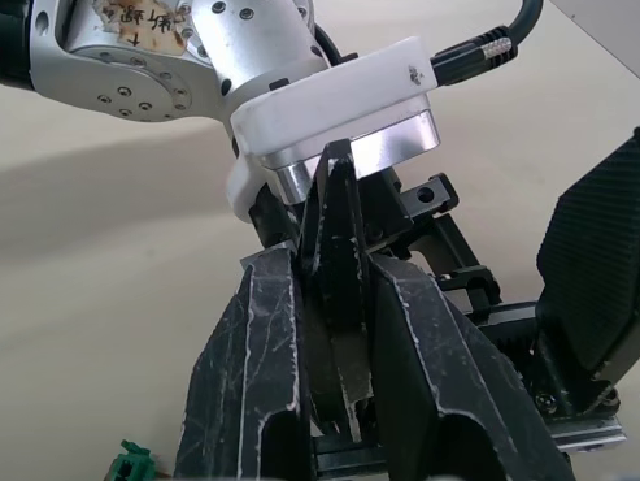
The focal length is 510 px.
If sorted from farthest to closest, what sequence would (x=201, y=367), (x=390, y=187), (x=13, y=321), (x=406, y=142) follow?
(x=13, y=321)
(x=390, y=187)
(x=406, y=142)
(x=201, y=367)

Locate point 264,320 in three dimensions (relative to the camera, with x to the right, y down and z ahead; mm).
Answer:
(-8, 11, 70)

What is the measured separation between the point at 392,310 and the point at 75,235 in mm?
217

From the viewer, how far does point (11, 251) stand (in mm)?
245

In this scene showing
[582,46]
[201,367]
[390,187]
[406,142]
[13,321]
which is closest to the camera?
[201,367]

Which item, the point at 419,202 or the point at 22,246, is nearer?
the point at 419,202

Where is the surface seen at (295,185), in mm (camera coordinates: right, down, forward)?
(-6, -13, 115)

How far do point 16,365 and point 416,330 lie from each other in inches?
7.90

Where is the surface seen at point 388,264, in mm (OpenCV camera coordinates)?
(12, 4, 89)

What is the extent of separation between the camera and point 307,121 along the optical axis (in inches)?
4.41

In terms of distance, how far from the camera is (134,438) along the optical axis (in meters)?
0.19

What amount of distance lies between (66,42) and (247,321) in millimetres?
170

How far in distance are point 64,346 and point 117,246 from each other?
0.174 feet

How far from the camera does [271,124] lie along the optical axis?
0.11 metres

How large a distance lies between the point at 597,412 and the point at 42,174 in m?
0.28

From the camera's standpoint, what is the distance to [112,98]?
0.20m

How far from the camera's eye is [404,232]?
0.17 metres

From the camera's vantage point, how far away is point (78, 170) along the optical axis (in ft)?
0.90

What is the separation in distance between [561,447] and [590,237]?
51mm

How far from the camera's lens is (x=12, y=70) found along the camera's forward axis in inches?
7.55

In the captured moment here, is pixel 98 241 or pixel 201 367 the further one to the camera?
pixel 98 241

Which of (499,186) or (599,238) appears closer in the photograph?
(599,238)

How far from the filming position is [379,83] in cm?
11.4
